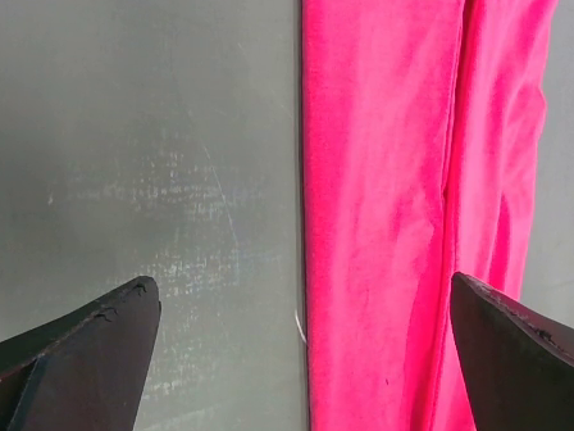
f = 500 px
1. From where this photo was taken, how far away is the surface at (327, 332) (cm)? Format: JSON
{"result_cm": 23.5}
2. Depth of the surface at (500, 189) from the viewer (cm)? Format: JSON
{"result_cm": 30.9}
3. Need depth of the surface at (397, 5) from the camera. Answer in cm. Format: JSON
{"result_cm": 24.1}
4. The surface at (187, 163) and the surface at (296, 289): which of them is farther from the lens? Format: JSON
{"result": "surface at (296, 289)"}
5. What's the depth to the surface at (94, 289) (cm)? Format: JSON
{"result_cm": 17.3}
